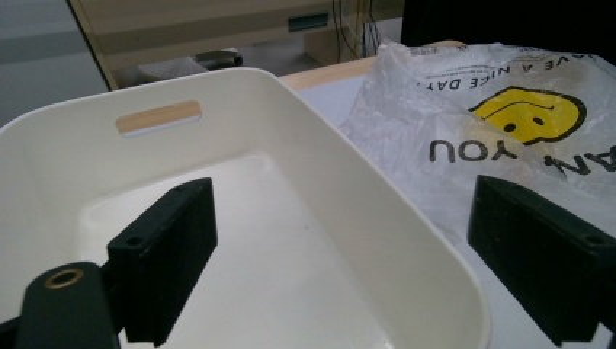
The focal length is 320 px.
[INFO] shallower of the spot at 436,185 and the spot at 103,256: The spot at 103,256.
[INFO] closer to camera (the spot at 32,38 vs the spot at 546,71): The spot at 546,71.
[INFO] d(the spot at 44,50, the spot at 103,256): 121.8 centimetres.
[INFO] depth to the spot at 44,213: 22.4 centimetres.
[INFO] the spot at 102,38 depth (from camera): 117.2 centimetres.
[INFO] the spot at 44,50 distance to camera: 107.4 centimetres.
